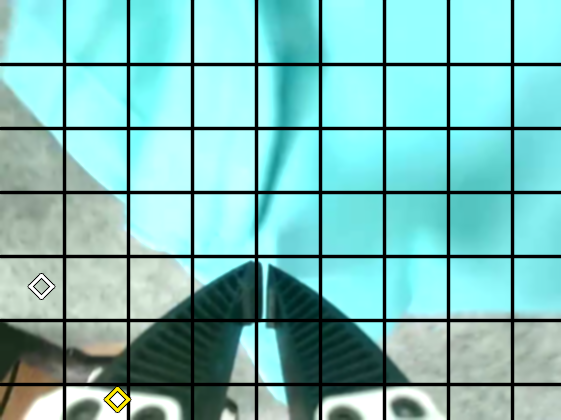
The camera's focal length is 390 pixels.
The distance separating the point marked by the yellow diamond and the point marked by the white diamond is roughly 165mm.
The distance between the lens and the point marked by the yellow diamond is 72mm.
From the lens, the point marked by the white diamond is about 205mm away.
